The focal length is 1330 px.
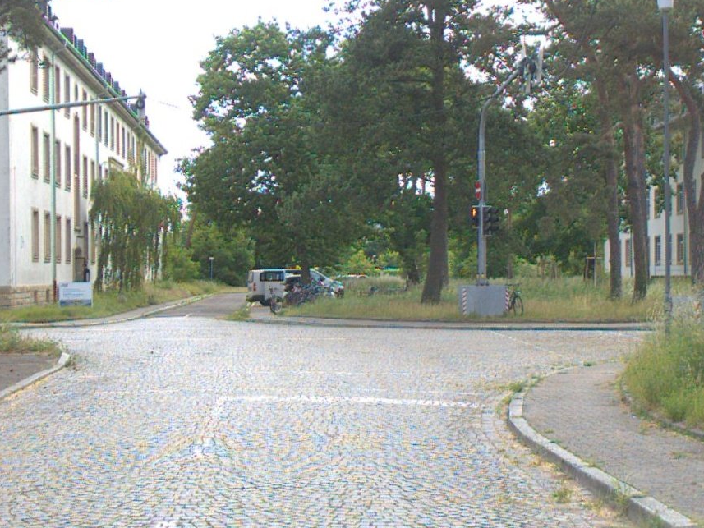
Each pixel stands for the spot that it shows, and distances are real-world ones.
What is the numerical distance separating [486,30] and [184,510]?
3521 cm

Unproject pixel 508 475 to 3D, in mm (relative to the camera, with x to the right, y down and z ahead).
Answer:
(1234, 1588, 10498)

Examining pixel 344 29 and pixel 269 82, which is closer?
pixel 344 29

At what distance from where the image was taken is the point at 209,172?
61.9 metres

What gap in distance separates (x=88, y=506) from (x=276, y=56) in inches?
2181

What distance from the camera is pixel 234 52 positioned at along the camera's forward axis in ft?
205

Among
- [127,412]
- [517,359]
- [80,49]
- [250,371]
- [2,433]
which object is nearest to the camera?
[2,433]

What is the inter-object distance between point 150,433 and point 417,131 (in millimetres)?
34621

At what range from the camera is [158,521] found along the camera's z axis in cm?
828

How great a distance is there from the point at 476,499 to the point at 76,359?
1681cm

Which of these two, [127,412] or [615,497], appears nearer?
[615,497]

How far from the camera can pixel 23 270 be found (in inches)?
2150

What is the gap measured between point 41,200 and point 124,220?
12.3 m

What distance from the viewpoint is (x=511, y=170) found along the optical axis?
146 ft

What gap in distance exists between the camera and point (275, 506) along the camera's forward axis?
878cm

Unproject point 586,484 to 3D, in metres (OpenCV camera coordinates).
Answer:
(1.77, 1.58, 10.02)

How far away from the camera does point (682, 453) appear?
10.7 meters

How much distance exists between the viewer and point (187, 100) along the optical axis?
6207 centimetres

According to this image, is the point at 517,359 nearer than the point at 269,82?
Yes

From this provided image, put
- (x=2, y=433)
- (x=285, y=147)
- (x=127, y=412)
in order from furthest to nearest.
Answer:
1. (x=285, y=147)
2. (x=127, y=412)
3. (x=2, y=433)

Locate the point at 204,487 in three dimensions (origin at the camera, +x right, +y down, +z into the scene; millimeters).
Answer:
(-1068, 1542, 9572)

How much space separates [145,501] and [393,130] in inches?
1441

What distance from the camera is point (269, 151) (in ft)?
196
